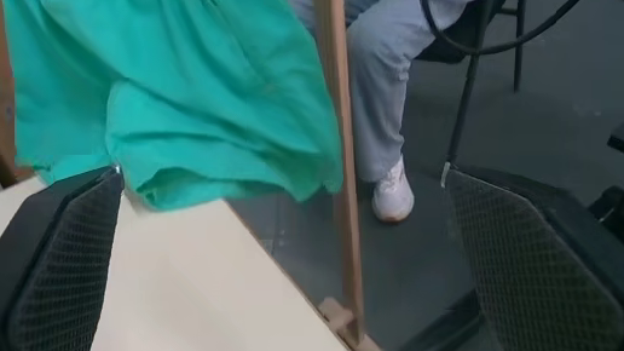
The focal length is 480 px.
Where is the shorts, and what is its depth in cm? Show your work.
Position in the image: (173, 74)
Endpoints: (10, 51), (288, 4)
Apparent span = sqrt((288 - 10)^2 + (51 - 4)^2) = 282 px
Physical span: about 24.2 cm
Distance from the camera = focal length * physical span / apparent span = 480 * 24.2 / 282 = 41.2 cm
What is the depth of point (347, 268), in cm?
92.0
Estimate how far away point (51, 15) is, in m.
0.375
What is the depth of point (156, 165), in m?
0.372
